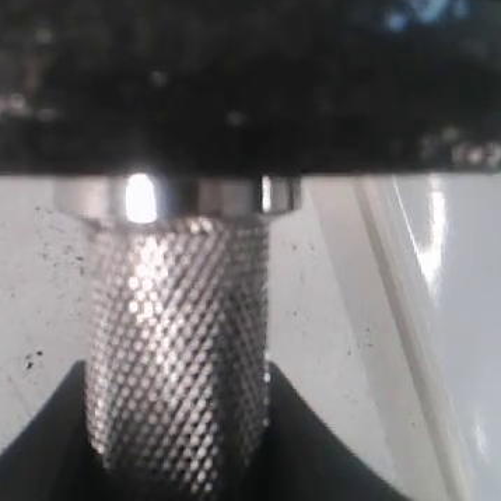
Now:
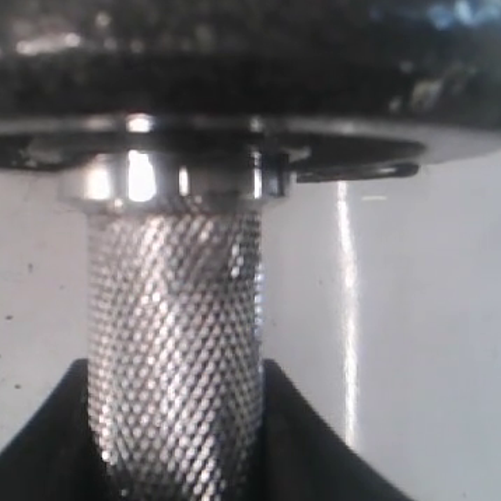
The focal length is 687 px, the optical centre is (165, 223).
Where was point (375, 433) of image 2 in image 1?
[488, 187]
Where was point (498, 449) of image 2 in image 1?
out of view
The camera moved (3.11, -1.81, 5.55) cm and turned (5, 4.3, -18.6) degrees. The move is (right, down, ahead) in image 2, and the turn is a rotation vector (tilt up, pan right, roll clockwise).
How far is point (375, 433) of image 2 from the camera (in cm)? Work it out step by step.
Match in image 1: (488, 187)
Lens distortion: small
Corrected for the turn = (488, 187) rotated by (-5, -4.3, 18.6) degrees = (415, 340)
Shift in y = 340 - 433 = -93 px
Pixels from centre = 340 - 223 = 117 px
Depth = (focal length * move down - pixels from centre * move ahead) / shift = (687 * (-1.81) - 117 * 5.55) / (-93) = (-1243.47 - 649.35) / (-93) = -1892.82 / (-93) = 20.4 cm
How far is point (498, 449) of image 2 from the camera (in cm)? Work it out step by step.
Match in image 1: out of view, so can't triangulate
Depth by eye ~ 24.7 cm
